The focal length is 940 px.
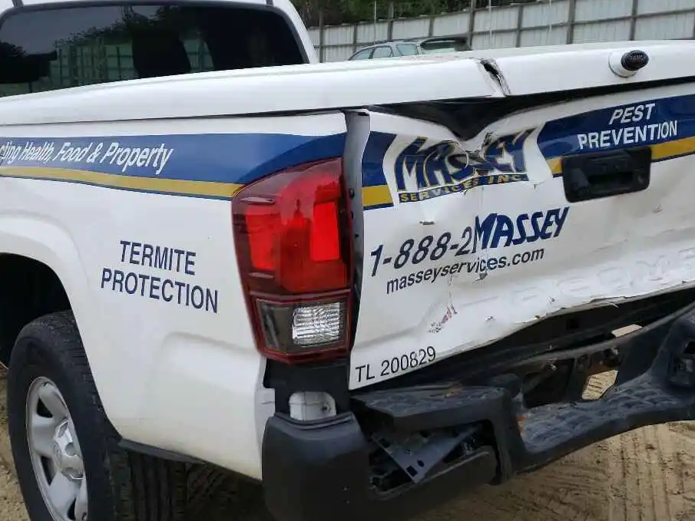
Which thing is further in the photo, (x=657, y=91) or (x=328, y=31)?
(x=328, y=31)

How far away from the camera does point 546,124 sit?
8.58ft

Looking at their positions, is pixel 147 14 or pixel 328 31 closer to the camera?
pixel 147 14

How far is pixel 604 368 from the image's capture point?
3156 millimetres

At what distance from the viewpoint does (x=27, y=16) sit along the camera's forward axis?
3909 millimetres

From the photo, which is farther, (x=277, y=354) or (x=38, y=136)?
(x=38, y=136)

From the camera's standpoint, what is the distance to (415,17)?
33246 mm

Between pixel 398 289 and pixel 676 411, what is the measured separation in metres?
1.05

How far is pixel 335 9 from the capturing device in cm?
4264

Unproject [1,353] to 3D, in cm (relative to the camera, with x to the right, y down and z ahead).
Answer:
(-134, 36, 359)

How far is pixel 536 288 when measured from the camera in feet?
8.90

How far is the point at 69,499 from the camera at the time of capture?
314 cm

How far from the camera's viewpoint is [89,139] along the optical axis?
9.23ft

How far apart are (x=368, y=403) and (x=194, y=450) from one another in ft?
1.69

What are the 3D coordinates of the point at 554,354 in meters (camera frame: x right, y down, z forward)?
(0.62, 0.28, 2.84)

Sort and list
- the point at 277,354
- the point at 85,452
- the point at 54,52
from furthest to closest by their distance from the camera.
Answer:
the point at 54,52, the point at 85,452, the point at 277,354

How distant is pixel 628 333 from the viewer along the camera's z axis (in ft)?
10.2

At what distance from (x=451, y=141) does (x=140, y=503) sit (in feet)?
4.77

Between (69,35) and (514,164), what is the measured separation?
91.8 inches

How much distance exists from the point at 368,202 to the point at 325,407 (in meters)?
0.51

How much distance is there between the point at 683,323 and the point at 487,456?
3.05 ft

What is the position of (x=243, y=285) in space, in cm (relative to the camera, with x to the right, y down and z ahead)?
(-25, 6, 225)

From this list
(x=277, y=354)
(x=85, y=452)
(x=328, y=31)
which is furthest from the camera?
(x=328, y=31)
